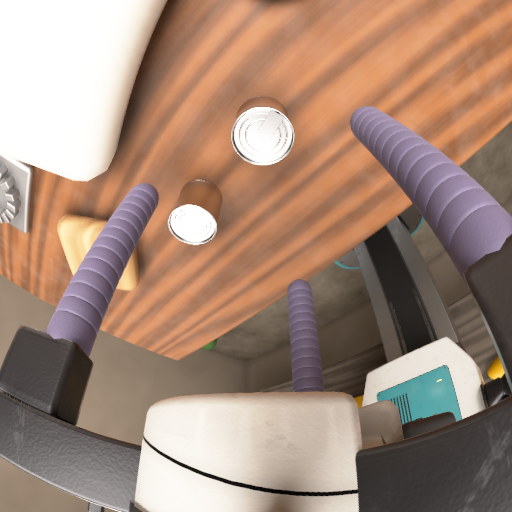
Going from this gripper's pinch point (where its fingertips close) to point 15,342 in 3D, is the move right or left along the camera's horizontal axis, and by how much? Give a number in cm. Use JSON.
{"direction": "left", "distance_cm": 8.0}

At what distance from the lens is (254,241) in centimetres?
38.6

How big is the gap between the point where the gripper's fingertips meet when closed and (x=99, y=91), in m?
0.186

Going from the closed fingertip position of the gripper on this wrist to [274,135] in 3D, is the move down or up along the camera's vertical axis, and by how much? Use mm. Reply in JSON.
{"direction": "up", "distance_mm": 83}

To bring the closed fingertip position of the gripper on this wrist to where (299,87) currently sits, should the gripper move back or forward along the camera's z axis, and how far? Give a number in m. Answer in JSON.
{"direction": "forward", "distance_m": 0.092}

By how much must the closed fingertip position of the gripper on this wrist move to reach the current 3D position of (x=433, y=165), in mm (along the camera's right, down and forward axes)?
(36, 5, -88)

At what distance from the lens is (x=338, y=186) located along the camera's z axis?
1.037 ft

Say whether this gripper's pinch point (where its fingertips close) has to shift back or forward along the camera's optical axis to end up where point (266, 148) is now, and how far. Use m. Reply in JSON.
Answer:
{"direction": "forward", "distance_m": 0.090}

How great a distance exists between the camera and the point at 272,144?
0.225 metres

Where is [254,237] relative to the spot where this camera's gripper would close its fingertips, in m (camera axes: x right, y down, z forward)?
(-0.009, 0.000, 0.242)

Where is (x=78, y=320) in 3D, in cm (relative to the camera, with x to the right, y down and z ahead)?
(-5.4, 2.0, 6.5)

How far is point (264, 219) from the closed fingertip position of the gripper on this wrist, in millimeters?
220

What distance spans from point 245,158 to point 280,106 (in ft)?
0.215

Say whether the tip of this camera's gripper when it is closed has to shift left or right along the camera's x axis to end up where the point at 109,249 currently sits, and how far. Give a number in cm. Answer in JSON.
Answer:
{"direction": "left", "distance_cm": 6.2}

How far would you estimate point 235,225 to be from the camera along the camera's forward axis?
36.5cm

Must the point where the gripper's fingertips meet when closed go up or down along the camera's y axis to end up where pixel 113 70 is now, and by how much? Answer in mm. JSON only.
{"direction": "up", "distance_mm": 131}

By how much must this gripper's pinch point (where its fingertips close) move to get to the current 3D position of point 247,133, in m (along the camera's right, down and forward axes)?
(-0.014, -0.084, 0.079)

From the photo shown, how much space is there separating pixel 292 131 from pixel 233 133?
0.053m

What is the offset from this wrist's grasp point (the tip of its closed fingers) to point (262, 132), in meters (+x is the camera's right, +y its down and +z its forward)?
(-0.001, -0.084, 0.077)

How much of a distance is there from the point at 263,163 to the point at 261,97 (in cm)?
7.6
